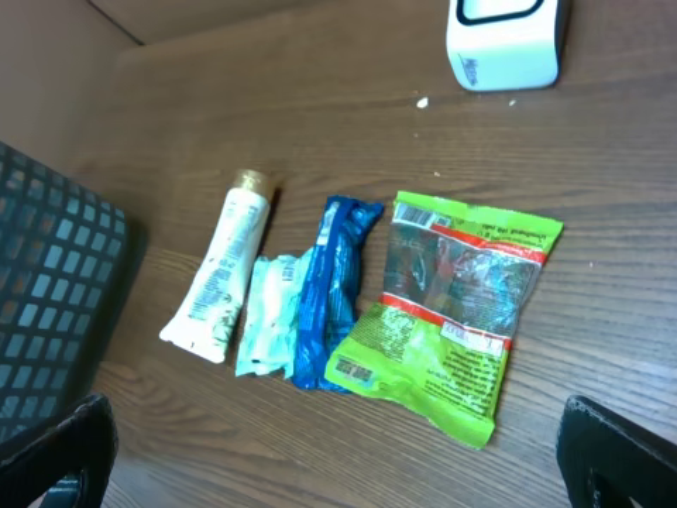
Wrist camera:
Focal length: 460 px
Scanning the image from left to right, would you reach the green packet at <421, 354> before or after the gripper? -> after
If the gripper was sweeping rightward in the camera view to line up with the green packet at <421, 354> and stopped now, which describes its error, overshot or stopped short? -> stopped short
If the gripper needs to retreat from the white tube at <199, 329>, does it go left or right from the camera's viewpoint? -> right
